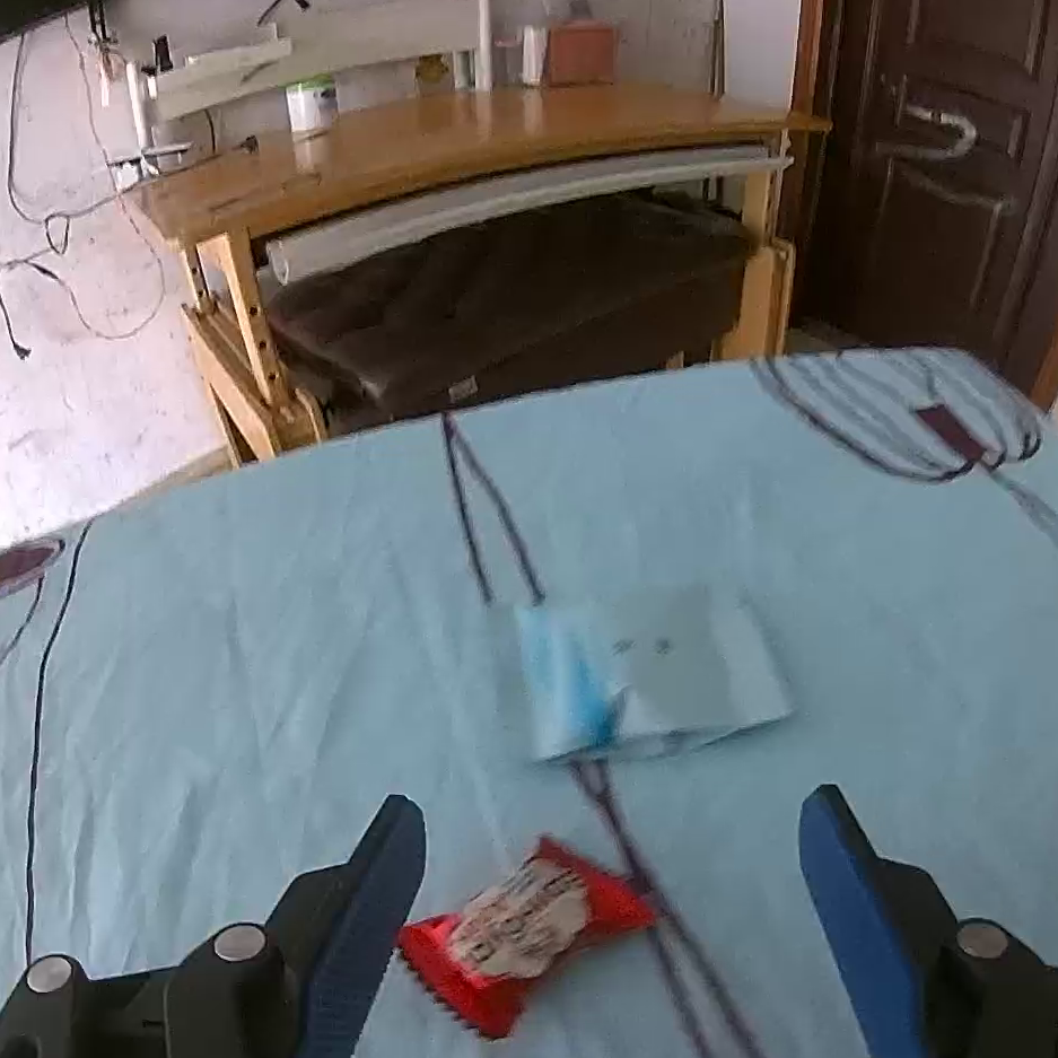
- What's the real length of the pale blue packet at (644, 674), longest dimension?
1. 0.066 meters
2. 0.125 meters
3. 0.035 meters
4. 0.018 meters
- 1
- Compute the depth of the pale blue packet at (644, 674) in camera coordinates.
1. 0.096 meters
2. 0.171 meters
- 2
